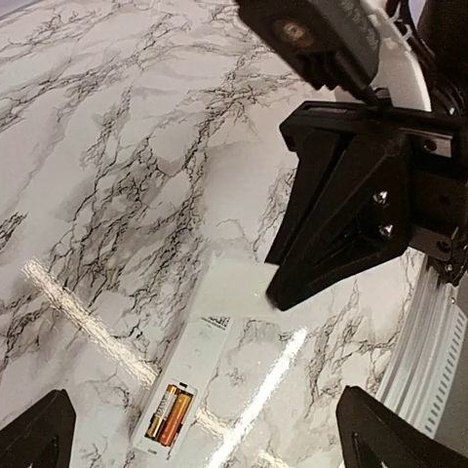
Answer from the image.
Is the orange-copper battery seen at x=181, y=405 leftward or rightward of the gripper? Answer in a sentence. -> Horizontally, the orange-copper battery seen at x=181, y=405 is offset from the gripper to the left.
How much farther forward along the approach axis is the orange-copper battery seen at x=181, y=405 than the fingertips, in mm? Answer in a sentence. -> The remaining forward travel before the fingers are even with the orange-copper battery seen at x=181, y=405 is 95 mm.
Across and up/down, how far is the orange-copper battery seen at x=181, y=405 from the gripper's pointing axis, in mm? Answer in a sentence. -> In the tool frame, pointing the fingers straight at the orange-copper battery seen at x=181, y=405 calls for a shift of 17 mm to the left and 120 mm down.
